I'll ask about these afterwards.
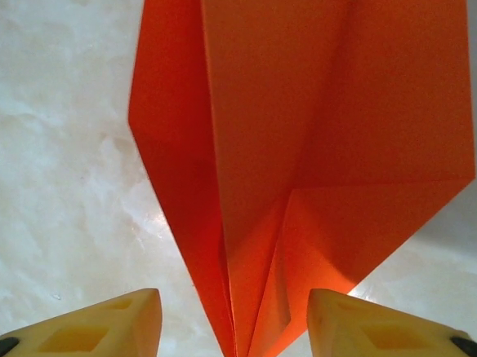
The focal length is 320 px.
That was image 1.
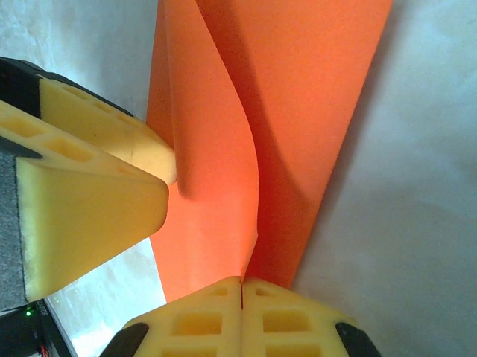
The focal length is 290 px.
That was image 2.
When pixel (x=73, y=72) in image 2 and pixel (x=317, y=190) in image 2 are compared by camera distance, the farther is pixel (x=73, y=72) in image 2.
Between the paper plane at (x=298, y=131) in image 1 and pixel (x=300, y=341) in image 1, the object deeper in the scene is pixel (x=300, y=341) in image 1.
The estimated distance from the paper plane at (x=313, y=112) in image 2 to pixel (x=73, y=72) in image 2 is 0.185 m.
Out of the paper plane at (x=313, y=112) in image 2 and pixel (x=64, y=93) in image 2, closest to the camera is the paper plane at (x=313, y=112) in image 2.
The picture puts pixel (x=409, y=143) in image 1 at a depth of 0.085 m.
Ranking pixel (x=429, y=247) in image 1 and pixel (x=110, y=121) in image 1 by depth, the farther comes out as pixel (x=110, y=121) in image 1.
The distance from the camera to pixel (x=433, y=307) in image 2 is 0.066 m.
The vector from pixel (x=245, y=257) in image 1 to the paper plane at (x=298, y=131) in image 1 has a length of 0.041 m.
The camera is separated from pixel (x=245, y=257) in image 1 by 0.099 m.
